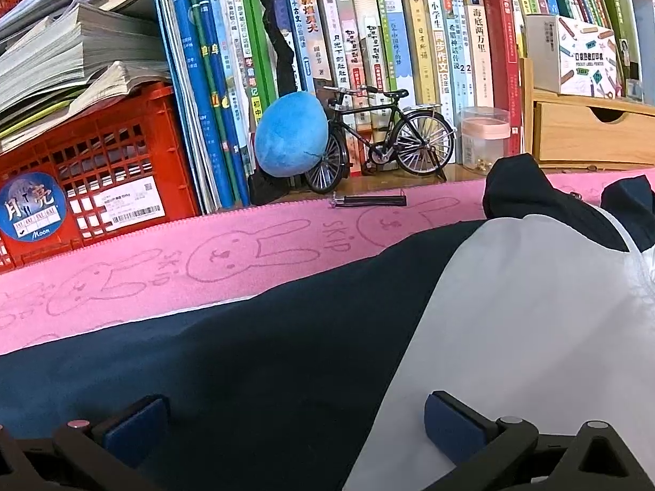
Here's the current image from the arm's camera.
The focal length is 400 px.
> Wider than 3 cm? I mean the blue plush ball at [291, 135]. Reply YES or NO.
YES.
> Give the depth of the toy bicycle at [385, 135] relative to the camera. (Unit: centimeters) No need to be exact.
Approx. 36 cm.
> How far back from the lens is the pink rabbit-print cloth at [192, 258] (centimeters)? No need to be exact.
Approx. 29 cm.
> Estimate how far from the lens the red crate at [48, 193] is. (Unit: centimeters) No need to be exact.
Approx. 33 cm.
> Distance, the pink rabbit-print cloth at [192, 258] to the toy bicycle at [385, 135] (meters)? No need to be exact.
Approx. 0.22 m.
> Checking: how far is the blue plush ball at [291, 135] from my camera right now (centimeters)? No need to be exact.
Approx. 31 cm.
